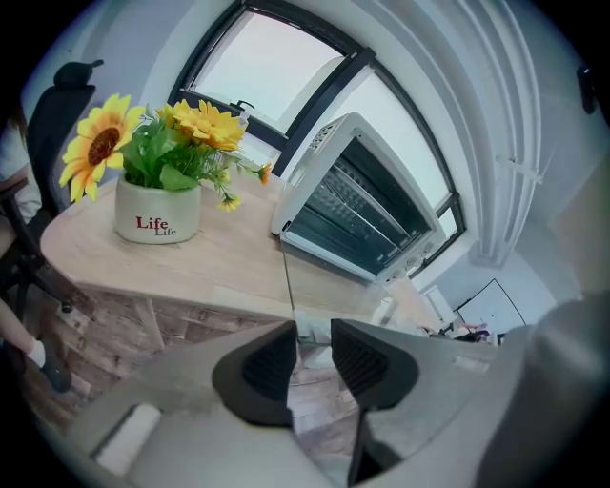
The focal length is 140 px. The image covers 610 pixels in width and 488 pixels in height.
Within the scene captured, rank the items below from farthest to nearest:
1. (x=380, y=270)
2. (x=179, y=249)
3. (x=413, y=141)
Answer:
(x=413, y=141) → (x=380, y=270) → (x=179, y=249)

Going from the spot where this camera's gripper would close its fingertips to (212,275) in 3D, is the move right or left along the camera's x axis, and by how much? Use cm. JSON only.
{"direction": "left", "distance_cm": 13.3}

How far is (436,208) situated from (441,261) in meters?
0.972

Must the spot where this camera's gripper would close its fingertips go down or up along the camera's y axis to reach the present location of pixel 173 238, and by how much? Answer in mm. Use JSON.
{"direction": "up", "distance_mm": 63}

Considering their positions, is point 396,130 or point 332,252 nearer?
point 332,252

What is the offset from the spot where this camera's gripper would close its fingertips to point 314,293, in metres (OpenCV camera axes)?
(0.003, 0.034, 0.149)

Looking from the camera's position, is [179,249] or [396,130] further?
[396,130]

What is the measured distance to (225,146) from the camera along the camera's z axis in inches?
4.84

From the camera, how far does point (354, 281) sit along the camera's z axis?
0.379 m

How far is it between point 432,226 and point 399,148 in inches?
41.37

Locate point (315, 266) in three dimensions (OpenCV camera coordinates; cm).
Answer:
(1.6, 4.5, 32.0)

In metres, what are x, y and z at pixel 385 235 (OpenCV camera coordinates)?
(0.198, -0.027, 0.340)

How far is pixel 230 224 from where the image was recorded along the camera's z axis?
24.9cm

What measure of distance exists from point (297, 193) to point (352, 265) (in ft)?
0.777

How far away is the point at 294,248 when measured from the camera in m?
0.321

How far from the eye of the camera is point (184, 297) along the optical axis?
12.5 centimetres

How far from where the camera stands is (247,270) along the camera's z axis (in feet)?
0.679

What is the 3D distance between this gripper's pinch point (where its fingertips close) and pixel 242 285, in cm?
12.3

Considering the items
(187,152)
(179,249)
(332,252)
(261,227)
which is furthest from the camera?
(332,252)

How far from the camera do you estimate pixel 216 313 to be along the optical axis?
6.14 inches

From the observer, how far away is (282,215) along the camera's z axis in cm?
25.6

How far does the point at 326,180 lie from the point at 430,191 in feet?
5.282

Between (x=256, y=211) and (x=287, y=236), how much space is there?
4.87 inches

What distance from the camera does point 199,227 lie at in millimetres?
200

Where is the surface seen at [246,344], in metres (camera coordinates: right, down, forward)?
(-0.034, 0.054, 0.066)

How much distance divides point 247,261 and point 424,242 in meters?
0.426

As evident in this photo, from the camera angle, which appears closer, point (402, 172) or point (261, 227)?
point (402, 172)
